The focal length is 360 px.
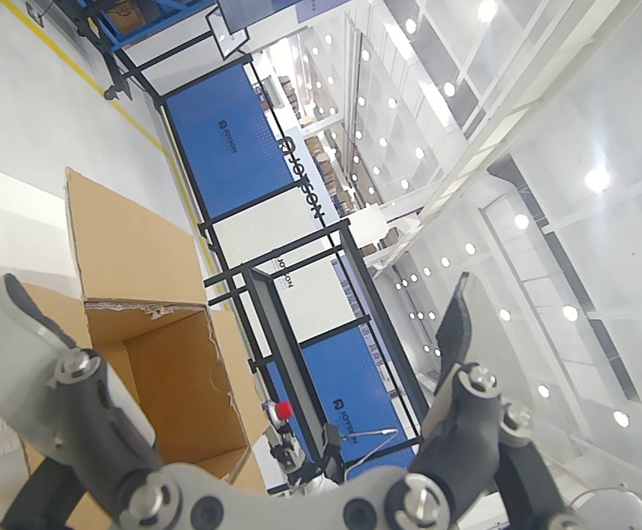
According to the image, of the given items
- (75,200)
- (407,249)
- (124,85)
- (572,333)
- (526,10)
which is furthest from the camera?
(407,249)

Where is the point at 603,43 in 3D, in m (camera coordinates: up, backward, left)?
(2.707, -4.413, -3.465)

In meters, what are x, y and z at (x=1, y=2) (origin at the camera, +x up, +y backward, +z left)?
(1.350, -1.555, 1.625)

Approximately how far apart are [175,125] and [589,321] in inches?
232.97

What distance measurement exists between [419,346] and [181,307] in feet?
18.190

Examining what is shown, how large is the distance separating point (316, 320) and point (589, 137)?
13.163 feet

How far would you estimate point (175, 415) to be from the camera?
1.788 ft

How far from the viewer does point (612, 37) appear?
174.26 inches

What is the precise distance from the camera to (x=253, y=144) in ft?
11.504

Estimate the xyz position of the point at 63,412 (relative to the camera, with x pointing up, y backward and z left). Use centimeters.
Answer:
(-3.1, -6.9, 5.4)

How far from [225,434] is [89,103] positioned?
2481 mm

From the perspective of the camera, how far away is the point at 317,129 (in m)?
5.378

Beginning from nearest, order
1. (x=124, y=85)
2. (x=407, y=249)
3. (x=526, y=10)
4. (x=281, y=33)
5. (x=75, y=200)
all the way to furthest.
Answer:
(x=75, y=200), (x=124, y=85), (x=281, y=33), (x=526, y=10), (x=407, y=249)

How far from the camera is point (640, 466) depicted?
16.035ft

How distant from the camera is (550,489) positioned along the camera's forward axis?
0.075m

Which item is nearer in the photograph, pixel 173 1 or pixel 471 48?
pixel 173 1

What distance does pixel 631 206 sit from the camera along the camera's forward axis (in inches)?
172.70

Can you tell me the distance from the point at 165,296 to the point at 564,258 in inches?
239.59

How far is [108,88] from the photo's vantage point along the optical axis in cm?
246.6

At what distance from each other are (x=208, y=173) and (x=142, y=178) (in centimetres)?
101.3

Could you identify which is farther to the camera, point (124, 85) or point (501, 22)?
point (501, 22)

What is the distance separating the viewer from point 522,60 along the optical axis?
436.9 cm
